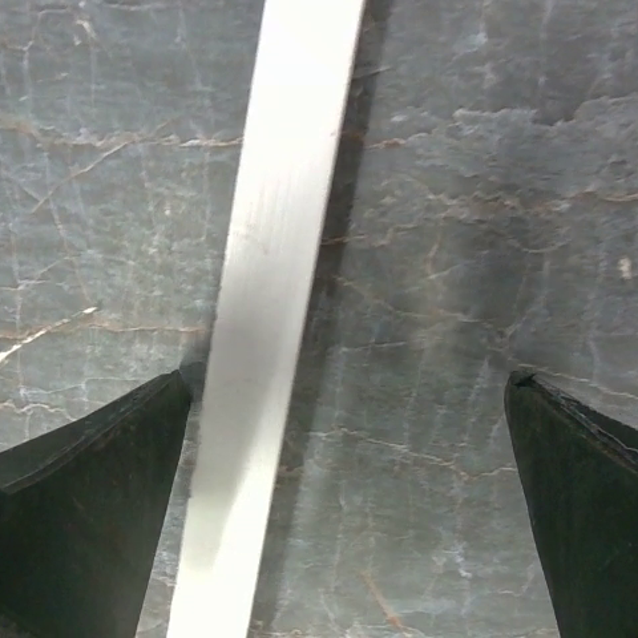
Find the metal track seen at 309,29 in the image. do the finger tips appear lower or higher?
The finger tips are lower in the image.

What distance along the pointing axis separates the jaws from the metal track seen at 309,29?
Around 0.061 meters to go.

